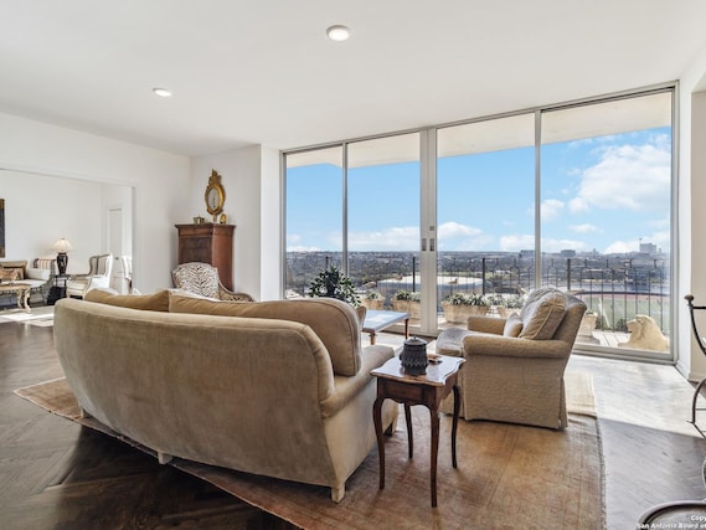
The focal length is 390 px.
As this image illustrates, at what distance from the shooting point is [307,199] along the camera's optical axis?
18.9 ft

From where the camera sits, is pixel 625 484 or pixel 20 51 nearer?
pixel 625 484

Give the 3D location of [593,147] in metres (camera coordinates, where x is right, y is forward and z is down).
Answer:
(2.47, 4.01, -1.21)

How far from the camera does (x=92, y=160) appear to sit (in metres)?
5.05

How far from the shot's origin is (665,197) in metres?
3.74

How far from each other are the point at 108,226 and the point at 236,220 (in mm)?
4343

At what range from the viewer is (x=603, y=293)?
4095 millimetres

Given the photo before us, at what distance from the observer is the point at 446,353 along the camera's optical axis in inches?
100

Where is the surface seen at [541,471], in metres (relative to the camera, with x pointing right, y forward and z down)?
(0.93, 1.92, 1.02)

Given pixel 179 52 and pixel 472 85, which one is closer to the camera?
pixel 179 52

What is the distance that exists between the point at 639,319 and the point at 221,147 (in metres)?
5.63

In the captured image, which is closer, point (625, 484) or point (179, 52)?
point (625, 484)

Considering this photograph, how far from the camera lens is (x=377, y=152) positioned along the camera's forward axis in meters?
5.21

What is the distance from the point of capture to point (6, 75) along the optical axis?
3297mm

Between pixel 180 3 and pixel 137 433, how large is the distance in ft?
8.20

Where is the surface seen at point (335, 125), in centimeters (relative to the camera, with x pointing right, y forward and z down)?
(-21, 472, -170)

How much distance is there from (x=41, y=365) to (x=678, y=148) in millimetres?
6323

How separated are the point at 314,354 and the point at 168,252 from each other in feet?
17.7

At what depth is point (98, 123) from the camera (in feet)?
15.0

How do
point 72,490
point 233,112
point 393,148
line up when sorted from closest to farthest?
point 72,490, point 233,112, point 393,148

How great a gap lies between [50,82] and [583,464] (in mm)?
4955

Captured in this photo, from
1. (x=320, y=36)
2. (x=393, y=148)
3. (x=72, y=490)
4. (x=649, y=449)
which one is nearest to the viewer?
(x=72, y=490)

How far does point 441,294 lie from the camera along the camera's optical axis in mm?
4790
